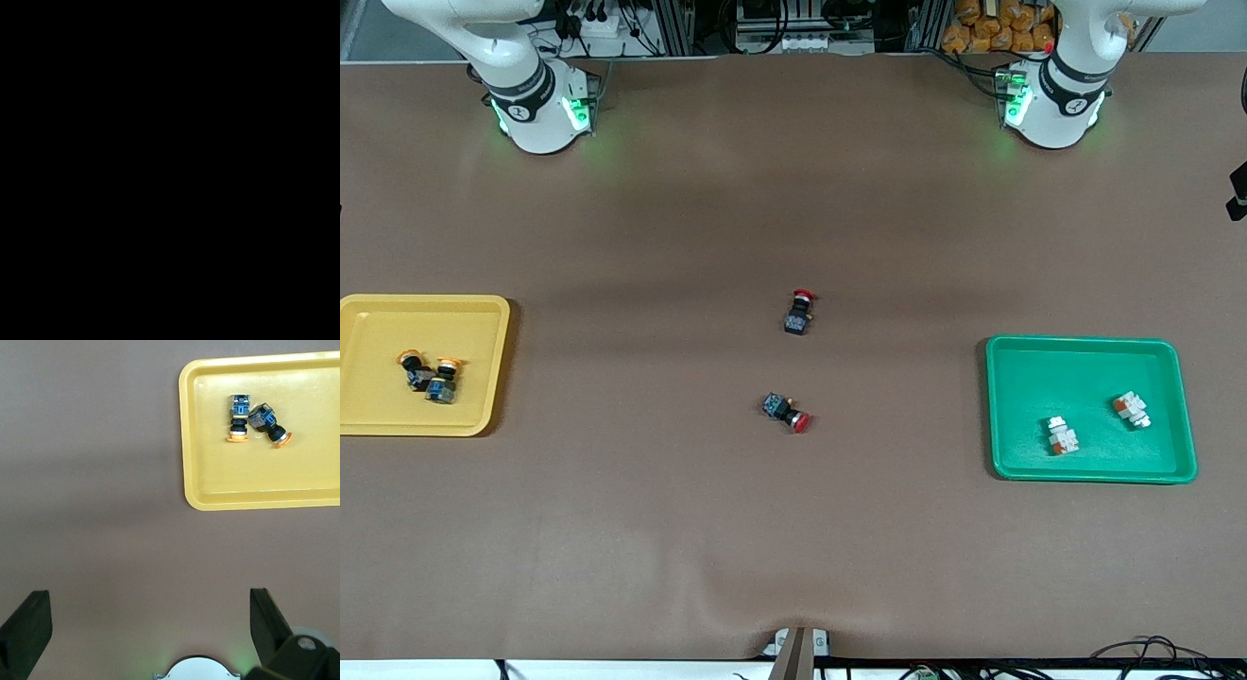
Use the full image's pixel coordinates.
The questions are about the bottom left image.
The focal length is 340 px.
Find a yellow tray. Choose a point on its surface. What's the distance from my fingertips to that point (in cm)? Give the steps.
Where the fingertips would meet: at (150, 595), depth ≈ 16.4 cm
Yellow tray: at (311, 470), depth ≈ 61.7 cm
Forward = object depth - fingertip depth = 61.7 - 16.4 = 45.3 cm
Right of the fingertips ≈ 26.4 cm
Down from the fingertips ≈ -6.2 cm
Distance = sqrt(forward^2 + right^2 + down^2) = sqrt(45.3^2 + 26.4^2 + (-6.2)^2) = 52.8 cm
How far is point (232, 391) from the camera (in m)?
0.59
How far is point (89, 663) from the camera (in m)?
0.74
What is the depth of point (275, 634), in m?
0.11
